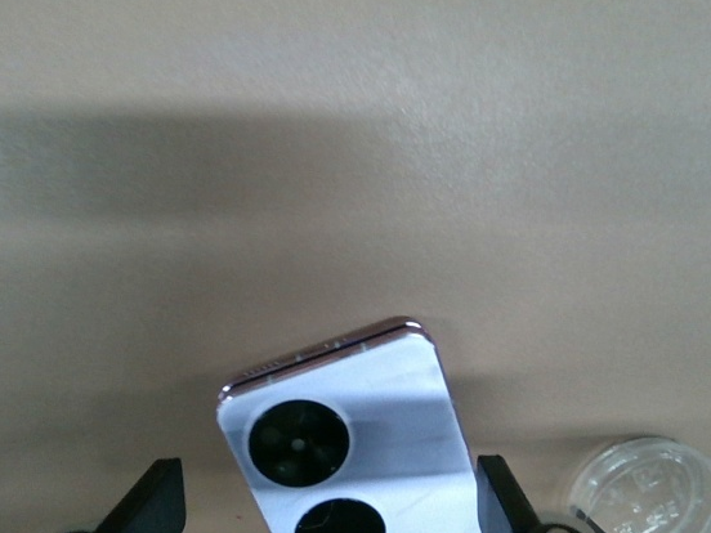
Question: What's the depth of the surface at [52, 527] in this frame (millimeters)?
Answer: 171 mm

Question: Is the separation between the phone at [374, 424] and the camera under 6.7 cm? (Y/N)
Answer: N

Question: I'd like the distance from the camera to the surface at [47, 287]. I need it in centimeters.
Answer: 15.2 cm

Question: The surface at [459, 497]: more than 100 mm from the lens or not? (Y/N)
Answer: Y

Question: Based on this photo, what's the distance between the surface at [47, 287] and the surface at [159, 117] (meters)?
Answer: 0.063 m

